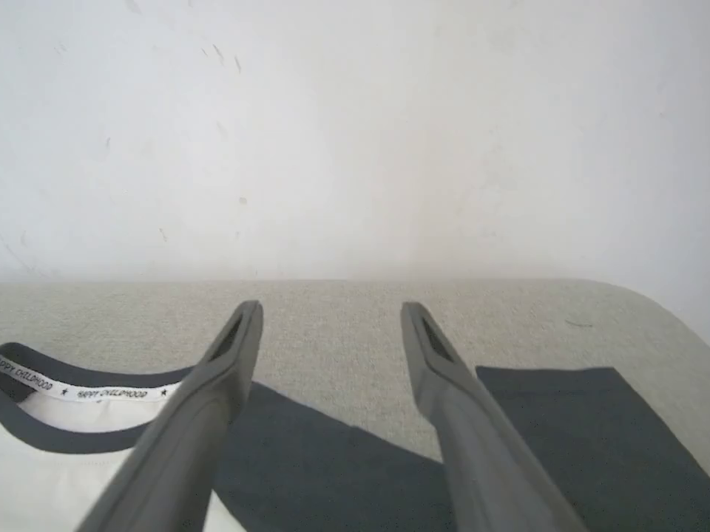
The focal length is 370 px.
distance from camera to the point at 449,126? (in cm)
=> 39.1
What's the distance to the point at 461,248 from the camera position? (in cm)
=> 47.6
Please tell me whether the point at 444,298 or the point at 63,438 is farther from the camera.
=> point at 444,298
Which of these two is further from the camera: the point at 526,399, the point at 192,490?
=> point at 526,399
